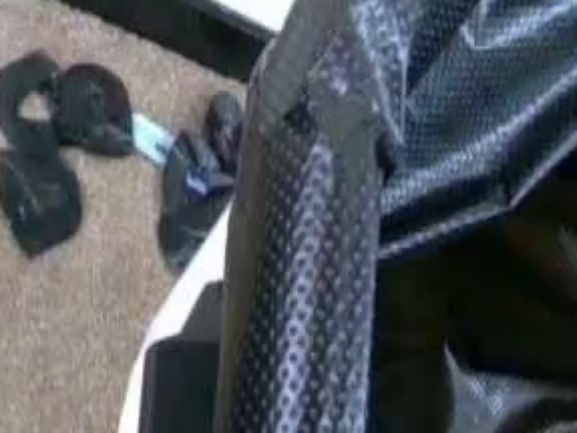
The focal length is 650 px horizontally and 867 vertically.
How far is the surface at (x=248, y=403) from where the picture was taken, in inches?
Roughly 3.6 in
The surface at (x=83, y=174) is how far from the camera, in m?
Roughly 0.475 m
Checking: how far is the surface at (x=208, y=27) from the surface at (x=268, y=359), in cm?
Roughly 47.1 cm
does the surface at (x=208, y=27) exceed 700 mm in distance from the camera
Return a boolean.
False
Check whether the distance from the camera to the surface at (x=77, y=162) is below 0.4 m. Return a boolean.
False
